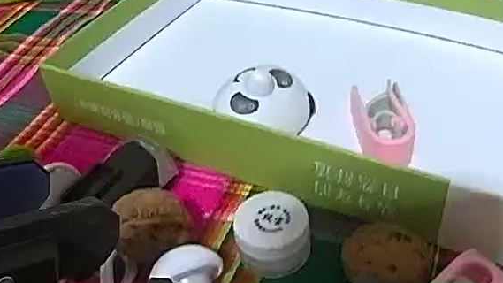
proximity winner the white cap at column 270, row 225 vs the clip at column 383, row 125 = white cap
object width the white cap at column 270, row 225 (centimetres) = 3
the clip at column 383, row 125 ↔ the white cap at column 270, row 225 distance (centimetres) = 8
